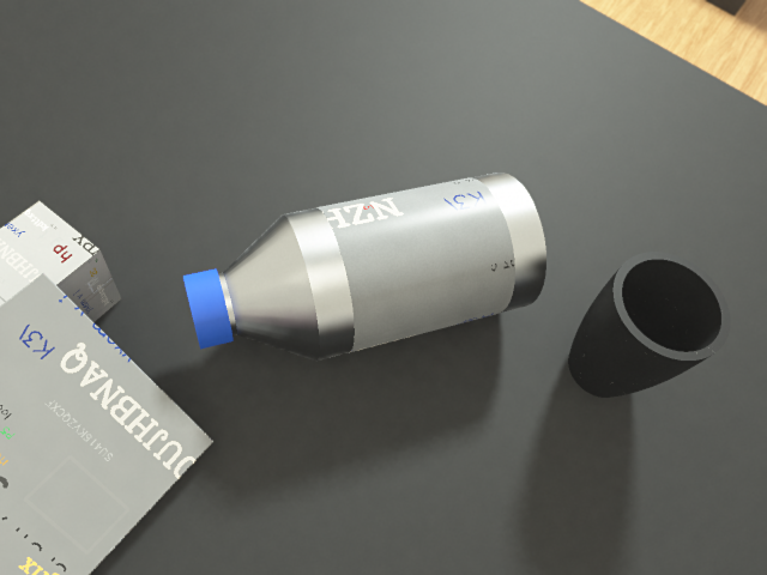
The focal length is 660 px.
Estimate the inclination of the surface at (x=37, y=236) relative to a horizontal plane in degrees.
~0 deg.

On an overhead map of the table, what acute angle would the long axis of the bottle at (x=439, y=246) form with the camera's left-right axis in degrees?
~19 deg.

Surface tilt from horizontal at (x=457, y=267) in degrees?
~38 deg.

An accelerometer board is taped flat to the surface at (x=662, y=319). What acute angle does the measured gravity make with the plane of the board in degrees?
~7 deg.

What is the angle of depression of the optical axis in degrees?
~60 deg.

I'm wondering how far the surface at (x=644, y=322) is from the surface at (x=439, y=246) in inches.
~4 inches.

